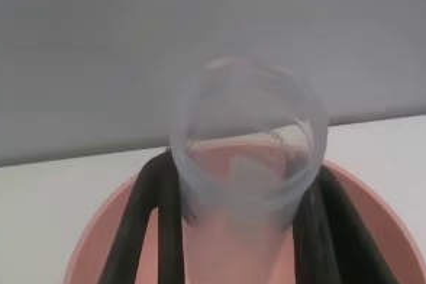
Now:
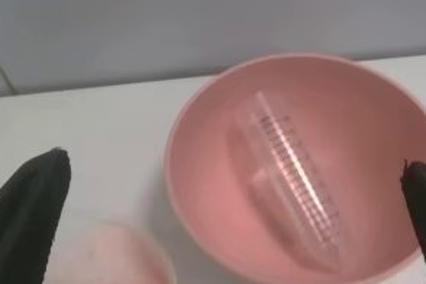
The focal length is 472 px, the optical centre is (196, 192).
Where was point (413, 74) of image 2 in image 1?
[378, 141]
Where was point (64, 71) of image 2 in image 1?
out of view
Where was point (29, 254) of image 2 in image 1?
on the gripper
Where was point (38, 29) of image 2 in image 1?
out of view
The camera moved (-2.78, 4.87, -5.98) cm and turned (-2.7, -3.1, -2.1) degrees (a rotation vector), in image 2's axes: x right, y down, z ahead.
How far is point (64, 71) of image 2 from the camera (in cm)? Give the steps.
In image 1: out of view, so can't triangulate
Estimated depth ≈ 37.4 cm
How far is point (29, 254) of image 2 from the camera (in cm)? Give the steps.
In image 1: it moves with the camera, so can't triangulate
Estimated depth ≈ 9.5 cm
